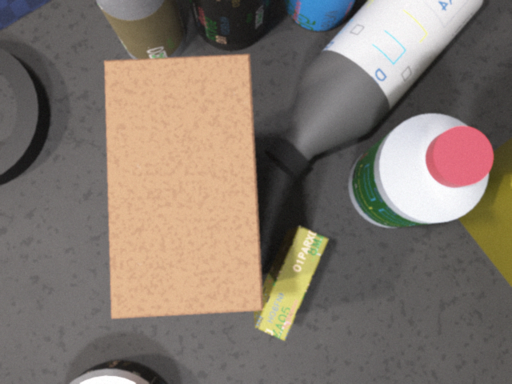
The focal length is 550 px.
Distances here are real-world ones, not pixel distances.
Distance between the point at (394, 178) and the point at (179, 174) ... 15.1 centimeters
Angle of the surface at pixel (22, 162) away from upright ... 1°
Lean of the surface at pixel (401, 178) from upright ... 34°
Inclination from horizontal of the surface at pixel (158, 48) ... 90°
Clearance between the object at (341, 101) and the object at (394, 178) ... 0.9 centimeters
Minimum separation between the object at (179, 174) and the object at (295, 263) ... 0.8 centimeters
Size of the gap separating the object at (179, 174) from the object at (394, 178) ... 7.4 centimeters
